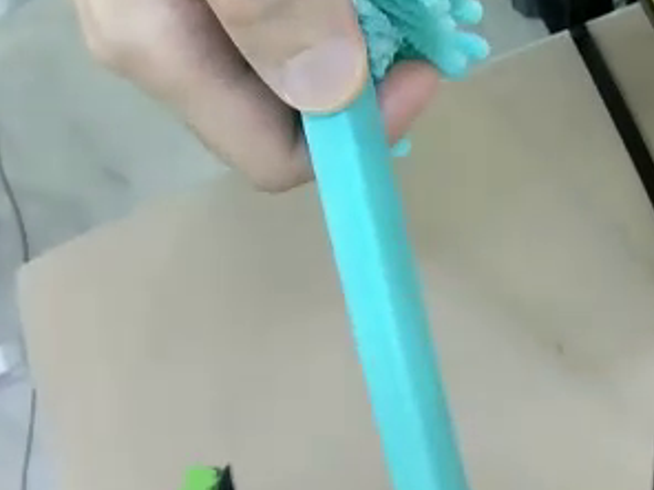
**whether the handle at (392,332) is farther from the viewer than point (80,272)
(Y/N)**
N

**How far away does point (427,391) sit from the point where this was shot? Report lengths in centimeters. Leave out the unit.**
13.5

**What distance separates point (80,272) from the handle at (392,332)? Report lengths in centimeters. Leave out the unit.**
41.5

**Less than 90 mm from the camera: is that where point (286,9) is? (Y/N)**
N

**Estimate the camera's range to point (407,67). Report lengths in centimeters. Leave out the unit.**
15.7

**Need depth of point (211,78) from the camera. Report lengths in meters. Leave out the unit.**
0.140

